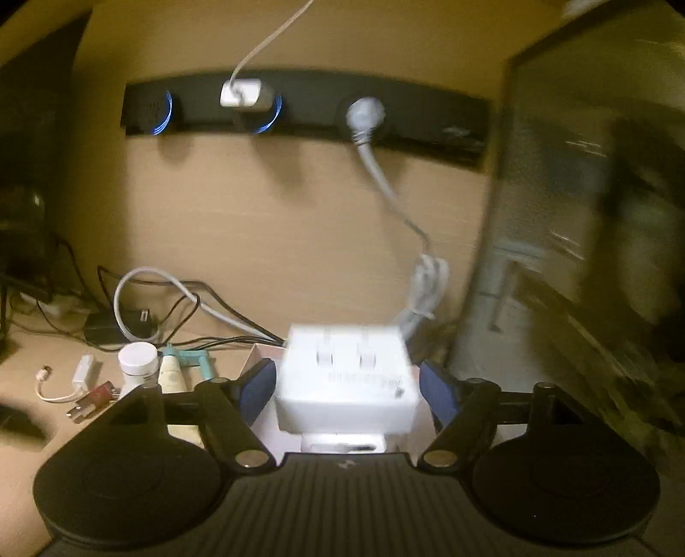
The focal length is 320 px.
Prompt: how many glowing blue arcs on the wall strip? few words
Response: Two blue arcs

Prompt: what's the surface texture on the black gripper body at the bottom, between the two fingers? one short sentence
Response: It has fine parallel ridges.

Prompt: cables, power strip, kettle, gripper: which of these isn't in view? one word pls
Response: Kettle

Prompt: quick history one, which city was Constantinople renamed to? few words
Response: Istanbul, in modern Turkey

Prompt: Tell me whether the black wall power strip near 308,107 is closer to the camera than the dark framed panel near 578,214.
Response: no

